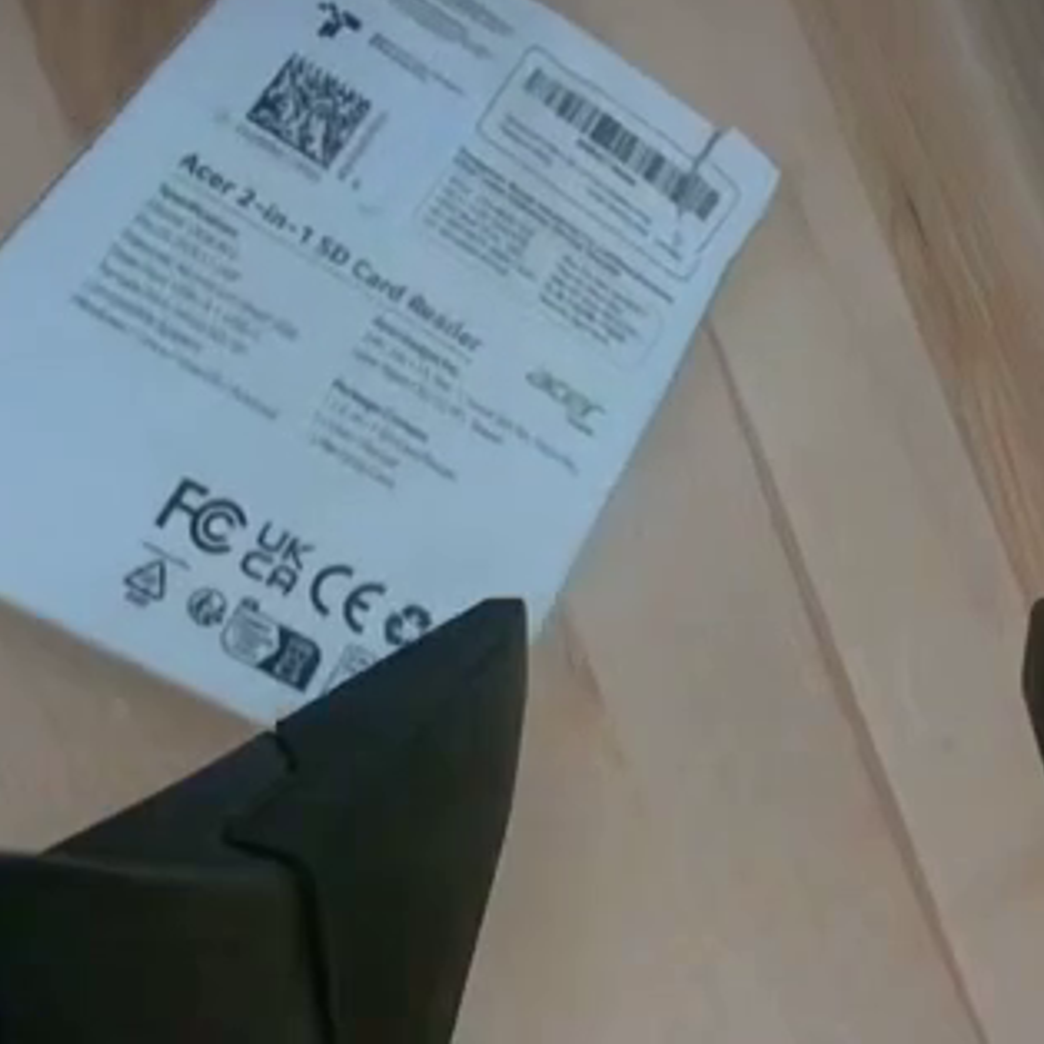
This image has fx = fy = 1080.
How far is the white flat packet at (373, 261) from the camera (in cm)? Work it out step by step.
True size ≈ 11.4 cm
Edge pixels: (102, 650), (550, 10)
Size in the image = sqrt((550 - 102)^2 + (650 - 10)^2) = 781 px
Distance = focal length * true size / size in the image = 1080 * 11.4 / 781 = 15.8 cm
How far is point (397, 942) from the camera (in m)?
0.07
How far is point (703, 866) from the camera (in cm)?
16.9
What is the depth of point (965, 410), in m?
0.21
